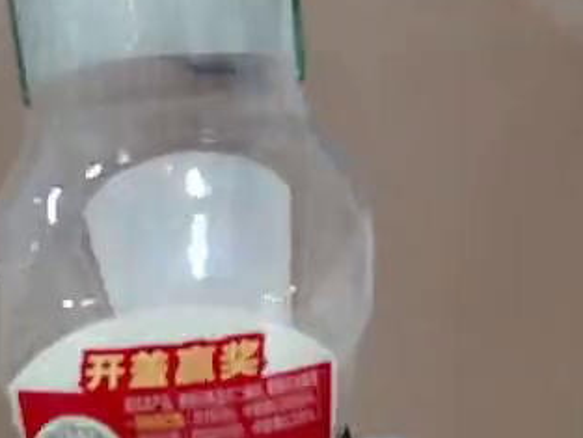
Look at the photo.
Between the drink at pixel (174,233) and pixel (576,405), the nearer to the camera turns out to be the drink at pixel (174,233).
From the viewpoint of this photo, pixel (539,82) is 576 millimeters away.
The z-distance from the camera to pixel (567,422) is 364 millimeters.
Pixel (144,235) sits 88 millimeters from the camera.
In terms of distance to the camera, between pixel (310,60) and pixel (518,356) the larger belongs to pixel (310,60).
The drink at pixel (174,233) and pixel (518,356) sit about 338 millimeters from each other.
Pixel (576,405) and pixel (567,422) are 12 millimeters apart.
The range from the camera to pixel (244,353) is 90 millimeters.
